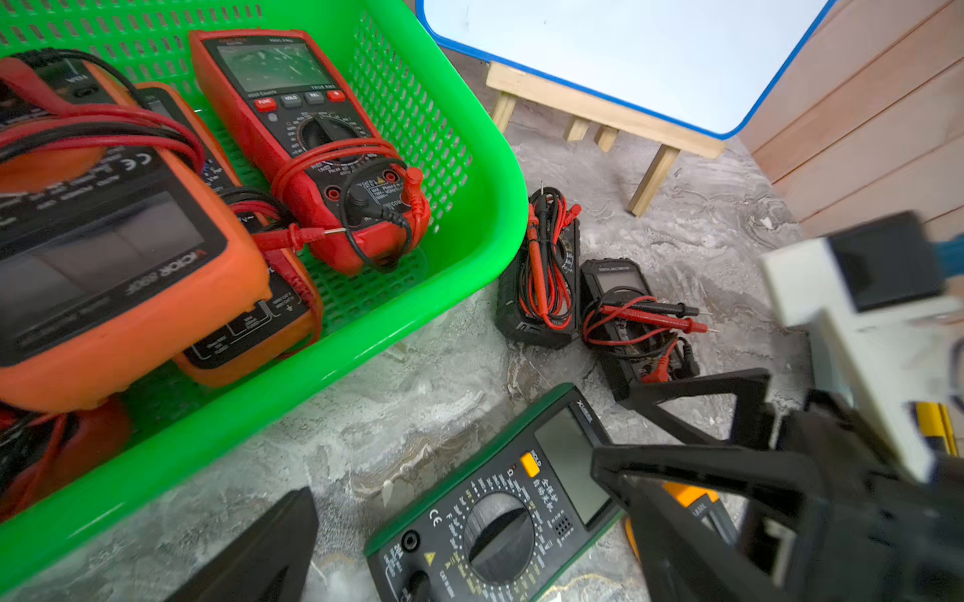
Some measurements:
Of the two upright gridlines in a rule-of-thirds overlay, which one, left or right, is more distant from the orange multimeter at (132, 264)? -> right
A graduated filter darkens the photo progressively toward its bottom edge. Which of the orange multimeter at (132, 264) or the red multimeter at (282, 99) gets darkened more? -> the orange multimeter
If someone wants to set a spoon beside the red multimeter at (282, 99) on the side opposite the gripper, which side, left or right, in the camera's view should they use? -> left
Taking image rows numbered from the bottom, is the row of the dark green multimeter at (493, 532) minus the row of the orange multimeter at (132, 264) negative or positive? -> negative
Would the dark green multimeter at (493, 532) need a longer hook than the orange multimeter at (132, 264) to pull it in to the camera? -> yes
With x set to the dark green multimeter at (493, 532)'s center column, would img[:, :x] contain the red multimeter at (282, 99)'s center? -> yes
